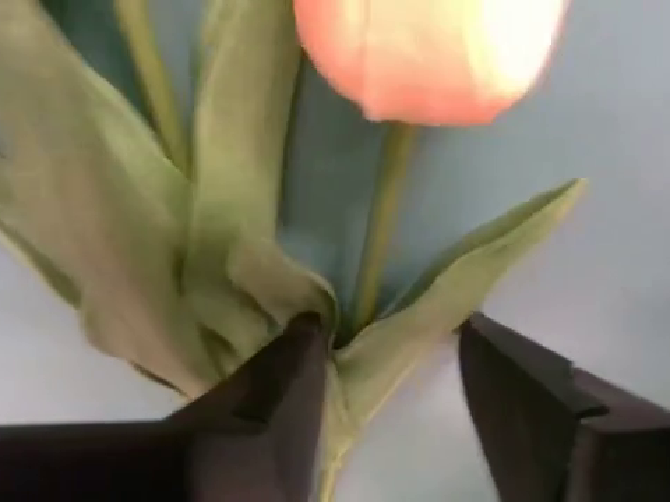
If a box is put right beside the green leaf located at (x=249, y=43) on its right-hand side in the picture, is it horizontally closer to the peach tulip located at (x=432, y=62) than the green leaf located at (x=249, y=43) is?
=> yes
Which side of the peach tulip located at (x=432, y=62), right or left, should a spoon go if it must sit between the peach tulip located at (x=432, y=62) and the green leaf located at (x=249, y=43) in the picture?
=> left
